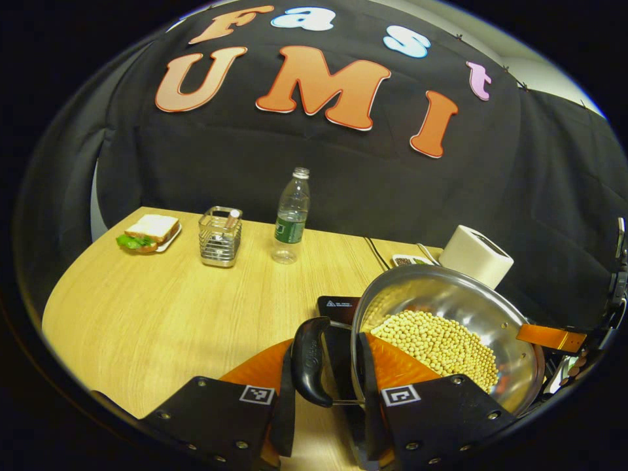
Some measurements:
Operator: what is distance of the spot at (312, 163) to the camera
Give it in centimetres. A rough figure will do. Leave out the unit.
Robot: 63
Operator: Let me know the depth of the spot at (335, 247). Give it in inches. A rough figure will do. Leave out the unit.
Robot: 23
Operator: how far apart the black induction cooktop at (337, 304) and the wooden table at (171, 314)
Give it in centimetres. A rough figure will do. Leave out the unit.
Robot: 28
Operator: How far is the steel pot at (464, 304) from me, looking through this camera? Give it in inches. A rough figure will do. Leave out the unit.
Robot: 9
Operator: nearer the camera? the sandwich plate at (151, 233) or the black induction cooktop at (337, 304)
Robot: black induction cooktop
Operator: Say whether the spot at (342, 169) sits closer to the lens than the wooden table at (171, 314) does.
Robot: no
